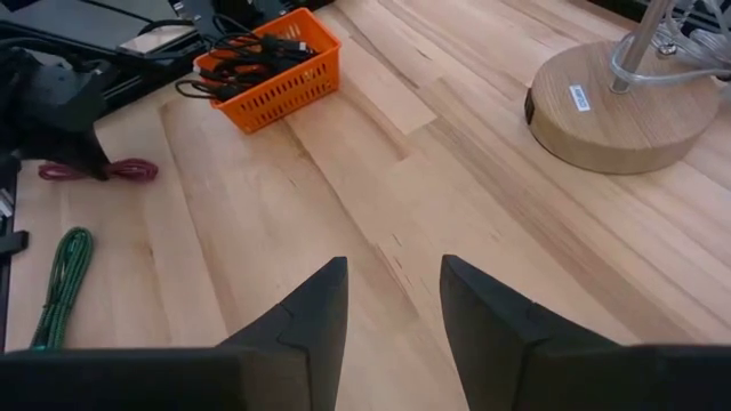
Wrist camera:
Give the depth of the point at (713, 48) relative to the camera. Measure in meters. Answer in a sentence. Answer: The point at (713, 48) sits 0.302 meters from the camera.
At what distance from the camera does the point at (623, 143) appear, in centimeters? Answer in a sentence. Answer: The distance from the camera to the point at (623, 143) is 28.9 centimeters.
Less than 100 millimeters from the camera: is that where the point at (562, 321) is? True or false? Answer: True.
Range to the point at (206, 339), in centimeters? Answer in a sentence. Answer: The point at (206, 339) appears at a camera distance of 30.1 centimeters.
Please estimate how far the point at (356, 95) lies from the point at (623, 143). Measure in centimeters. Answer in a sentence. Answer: The Euclidean distance from the point at (356, 95) to the point at (623, 143) measures 26.8 centimeters.
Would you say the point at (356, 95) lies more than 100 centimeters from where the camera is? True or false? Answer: False.
